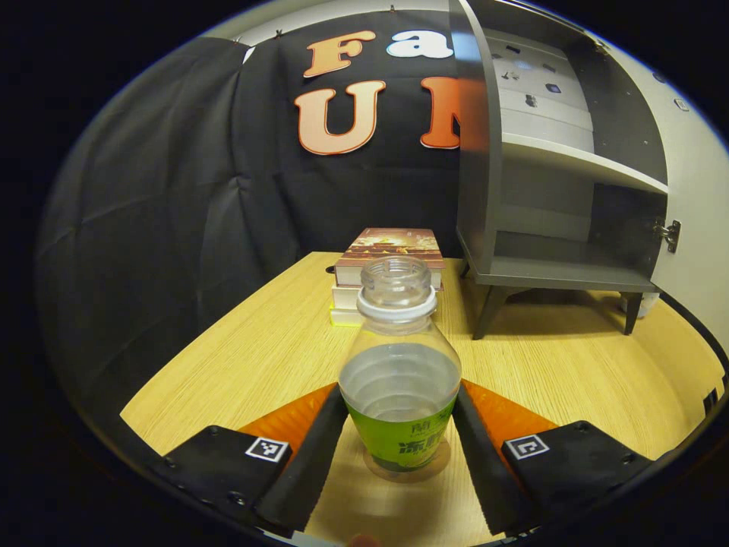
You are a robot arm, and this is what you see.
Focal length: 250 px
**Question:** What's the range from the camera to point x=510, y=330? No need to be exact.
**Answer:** ~35 cm.

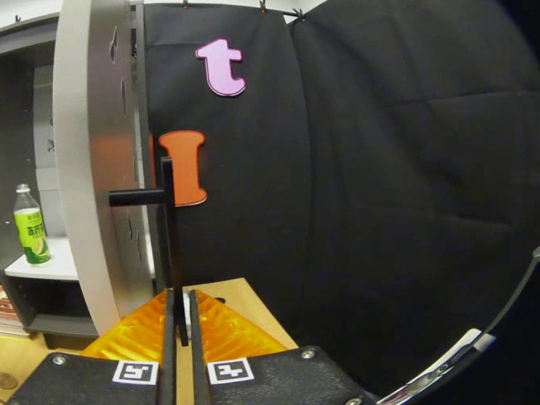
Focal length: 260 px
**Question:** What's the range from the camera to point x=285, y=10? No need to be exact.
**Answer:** ~92 cm.

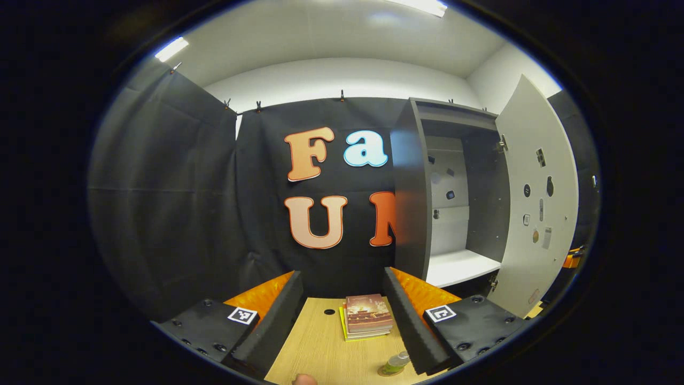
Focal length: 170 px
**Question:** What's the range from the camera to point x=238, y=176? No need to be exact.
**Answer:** ~83 cm.

